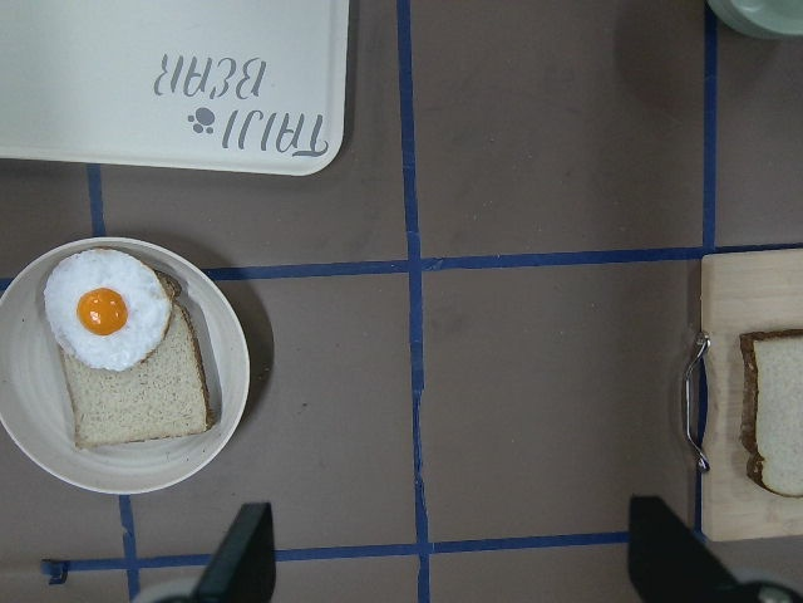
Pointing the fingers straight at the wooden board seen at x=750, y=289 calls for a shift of 26.0 cm right and 3.4 cm up.
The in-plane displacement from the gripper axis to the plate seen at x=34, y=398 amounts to 30.4 cm left and 5.2 cm down.
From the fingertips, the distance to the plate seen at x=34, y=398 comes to 42.5 cm.
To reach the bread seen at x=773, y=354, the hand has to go right.
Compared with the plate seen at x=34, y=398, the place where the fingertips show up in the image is lower.
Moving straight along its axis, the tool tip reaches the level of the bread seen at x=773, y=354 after 29.1 cm.
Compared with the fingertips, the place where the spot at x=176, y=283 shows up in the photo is higher.
